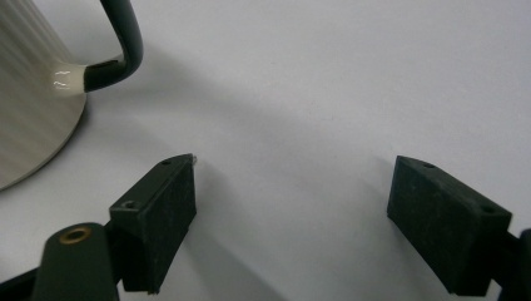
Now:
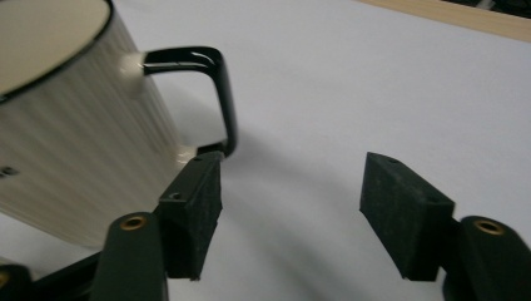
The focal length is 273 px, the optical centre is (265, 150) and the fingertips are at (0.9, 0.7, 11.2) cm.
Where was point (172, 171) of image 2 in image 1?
[48, 97]
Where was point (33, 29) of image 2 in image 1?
out of view
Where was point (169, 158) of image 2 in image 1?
[41, 80]
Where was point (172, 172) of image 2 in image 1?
[48, 99]
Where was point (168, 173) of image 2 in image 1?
[41, 101]
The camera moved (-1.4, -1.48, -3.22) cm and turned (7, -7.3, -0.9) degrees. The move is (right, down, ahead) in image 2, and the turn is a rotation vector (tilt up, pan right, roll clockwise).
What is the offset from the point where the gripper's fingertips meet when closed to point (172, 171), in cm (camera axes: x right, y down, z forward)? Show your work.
In image 1: (48, 97)
Lens distortion: small
Without the rotation = (48, 97) rotated by (-7, 7.3, 0.9) degrees = (103, 131)
Disparity in x = 103 - 172 = -69 px
Pixels from centre = 103 - 265 = -162 px
Depth = (focal length · move right - pixels from centre · move ahead) / disparity = (273 · (-1.4) - (-162) · (-3.22)) / (-69) = (-382.2 - 521.64) / (-69) = -903.84 / (-69) = 13.1 cm
Right of the camera = (x - centre x) · depth / focal length = (172 - 265) · 13.1 / 273 = -4.5 cm
Down from the camera = (y - centre y) · depth / focal length = (171 - 150) · 13.1 / 273 = 1.0 cm
Offset = (right, down, depth) - fingertips = (-4.5, 1.0, 13.1) - (0.9, 0.7, 11.2) = (-5.4, 0.3, 1.9) cm
Between the fingers? no
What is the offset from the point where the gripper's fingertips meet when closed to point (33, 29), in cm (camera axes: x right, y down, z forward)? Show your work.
In image 1: out of view, so can't triangulate
Estimated depth ≈ 12.7 cm
Right of the camera = (x - centre x) · depth / focal length = (33 - 265) · 12.7 / 273 = -10.8 cm
Down from the camera = (y - centre y) · depth / focal length = (29 - 150) · 12.7 / 273 = -5.6 cm
Offset = (right, down, depth) - fingertips = (-10.8, -5.6, 12.7) - (0.9, 0.7, 11.2) = (-11.7, -6.3, 1.5) cm
Between the fingers? no
